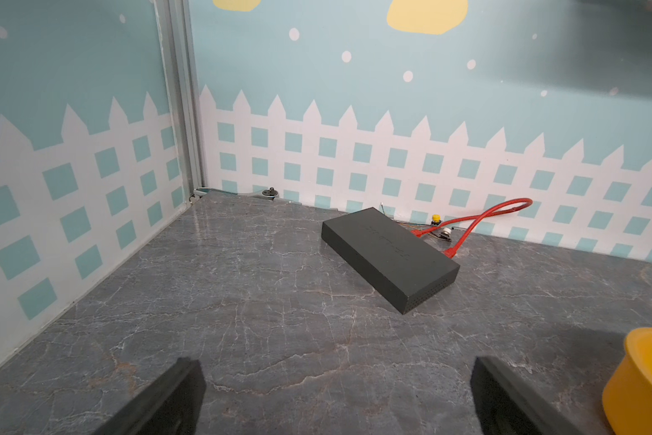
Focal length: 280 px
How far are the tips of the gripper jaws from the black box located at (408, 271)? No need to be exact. roughly 25 centimeters
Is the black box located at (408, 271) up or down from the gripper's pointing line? down
